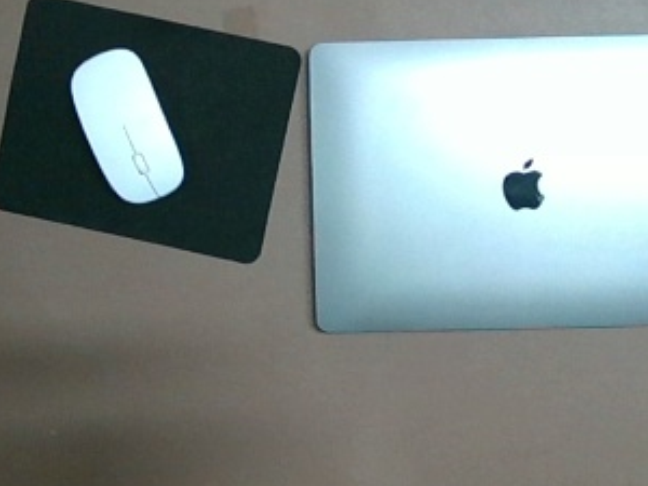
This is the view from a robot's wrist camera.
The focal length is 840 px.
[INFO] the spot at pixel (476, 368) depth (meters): 0.623
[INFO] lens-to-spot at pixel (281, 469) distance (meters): 0.635
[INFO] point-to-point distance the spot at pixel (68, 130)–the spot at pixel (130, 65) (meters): 0.069
